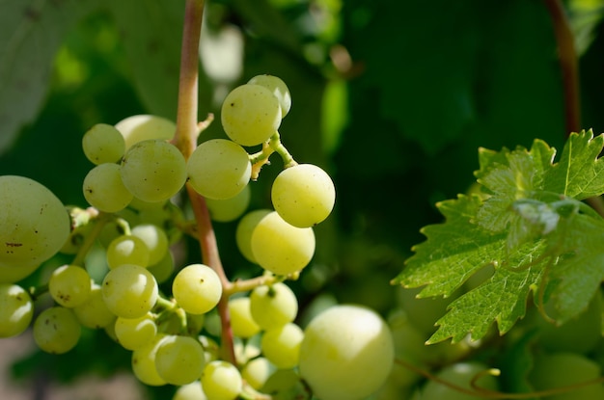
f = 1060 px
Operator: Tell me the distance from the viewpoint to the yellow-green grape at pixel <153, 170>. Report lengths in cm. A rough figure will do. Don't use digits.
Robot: Twenty-four centimetres
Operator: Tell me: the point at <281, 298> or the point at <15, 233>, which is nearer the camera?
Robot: The point at <15, 233>
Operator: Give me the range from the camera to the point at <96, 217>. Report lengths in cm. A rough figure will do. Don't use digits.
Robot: Twenty-eight centimetres
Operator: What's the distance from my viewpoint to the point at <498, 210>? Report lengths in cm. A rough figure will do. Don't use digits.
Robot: Twenty-four centimetres
